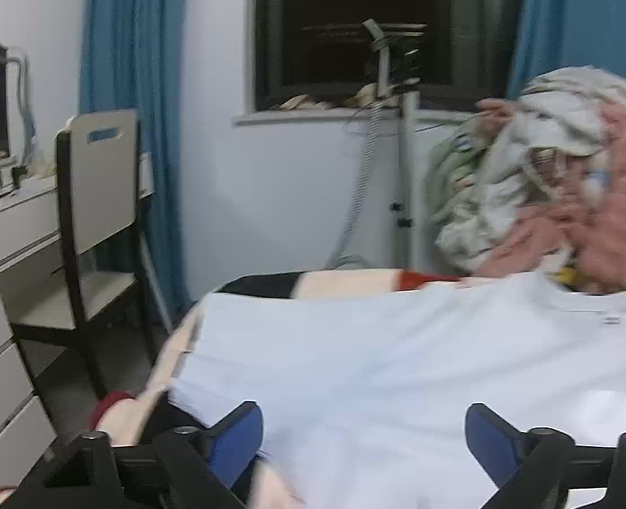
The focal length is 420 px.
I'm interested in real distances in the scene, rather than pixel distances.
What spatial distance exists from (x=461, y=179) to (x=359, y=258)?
0.521 m

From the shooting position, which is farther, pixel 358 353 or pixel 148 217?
pixel 148 217

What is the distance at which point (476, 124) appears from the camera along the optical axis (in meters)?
1.192

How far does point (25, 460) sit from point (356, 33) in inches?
72.41

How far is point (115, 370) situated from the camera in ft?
4.874

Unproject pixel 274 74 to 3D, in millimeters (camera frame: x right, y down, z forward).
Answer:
(-173, -745, 1632)

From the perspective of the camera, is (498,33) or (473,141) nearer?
(473,141)

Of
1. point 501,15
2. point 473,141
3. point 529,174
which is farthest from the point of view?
point 501,15

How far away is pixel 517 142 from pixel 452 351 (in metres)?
0.852

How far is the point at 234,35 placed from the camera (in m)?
1.532

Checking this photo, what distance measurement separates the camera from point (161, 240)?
170.0cm

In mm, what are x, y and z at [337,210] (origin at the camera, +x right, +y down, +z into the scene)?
(91, -170, 1642)

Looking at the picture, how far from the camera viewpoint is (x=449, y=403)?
31.2 centimetres

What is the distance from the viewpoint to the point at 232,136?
5.418 feet

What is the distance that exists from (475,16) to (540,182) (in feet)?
2.981

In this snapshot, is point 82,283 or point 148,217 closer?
point 82,283

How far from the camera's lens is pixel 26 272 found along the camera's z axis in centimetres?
122.0

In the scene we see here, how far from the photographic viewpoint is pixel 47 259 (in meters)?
1.339

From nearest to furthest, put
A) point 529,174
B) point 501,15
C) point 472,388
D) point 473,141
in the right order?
point 472,388, point 529,174, point 473,141, point 501,15

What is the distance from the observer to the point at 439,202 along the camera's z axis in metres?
1.360

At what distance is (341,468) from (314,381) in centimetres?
9.4

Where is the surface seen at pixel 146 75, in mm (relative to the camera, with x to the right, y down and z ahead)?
(-689, -738, 1510)

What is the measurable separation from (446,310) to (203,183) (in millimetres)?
1486
